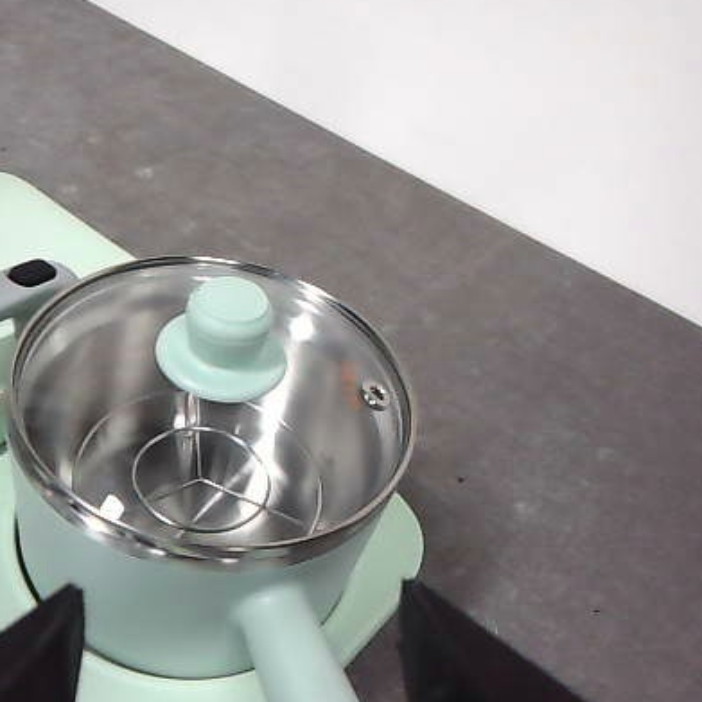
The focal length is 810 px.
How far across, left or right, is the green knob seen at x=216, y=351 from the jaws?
The off-center distance of the green knob seen at x=216, y=351 from the gripper centerline is 0.9 cm left.
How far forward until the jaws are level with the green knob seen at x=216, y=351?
The forward offset of the green knob seen at x=216, y=351 from the gripper's fingertips along the approach axis is 16.9 cm.
